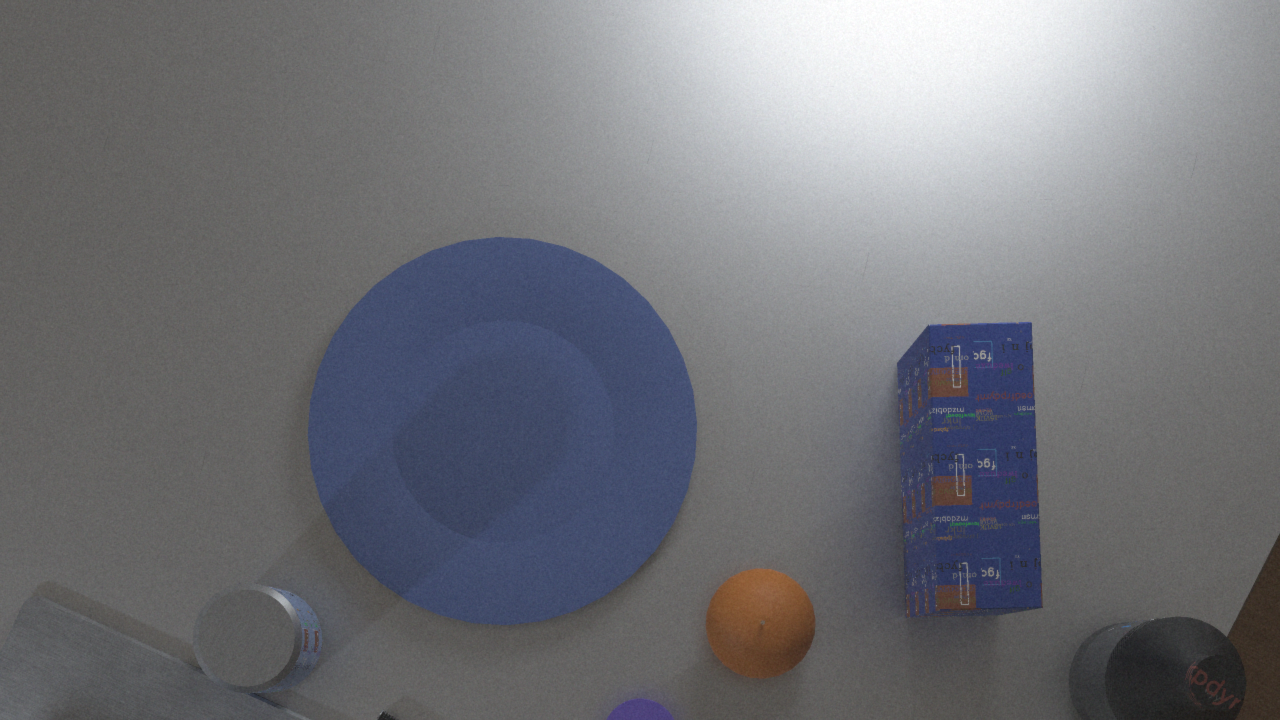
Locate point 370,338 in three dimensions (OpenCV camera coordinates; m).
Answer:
(-0.173, -0.014, 1.922)

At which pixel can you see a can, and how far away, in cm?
(256, 639), 179.2 cm

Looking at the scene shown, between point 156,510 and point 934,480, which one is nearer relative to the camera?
point 934,480

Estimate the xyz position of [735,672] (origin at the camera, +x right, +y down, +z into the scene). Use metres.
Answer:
(0.060, 0.197, 1.880)

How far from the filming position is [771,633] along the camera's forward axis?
1851mm

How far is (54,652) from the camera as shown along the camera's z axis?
190.1 centimetres

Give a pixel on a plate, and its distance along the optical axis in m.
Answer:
(502, 431), 1.924 m

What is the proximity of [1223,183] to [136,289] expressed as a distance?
2.330ft

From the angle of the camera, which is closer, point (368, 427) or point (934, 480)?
point (934, 480)

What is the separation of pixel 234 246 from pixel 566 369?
0.757 feet

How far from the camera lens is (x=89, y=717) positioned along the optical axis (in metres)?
1.896

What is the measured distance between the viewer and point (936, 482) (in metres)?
1.711

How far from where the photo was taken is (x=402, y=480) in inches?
75.60

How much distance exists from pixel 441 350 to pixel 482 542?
0.127 meters

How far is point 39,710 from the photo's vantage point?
1897 millimetres

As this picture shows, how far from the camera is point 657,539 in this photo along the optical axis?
1905 millimetres

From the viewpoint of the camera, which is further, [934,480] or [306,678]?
[306,678]

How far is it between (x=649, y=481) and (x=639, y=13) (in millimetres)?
308

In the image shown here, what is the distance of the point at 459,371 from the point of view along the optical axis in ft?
6.325
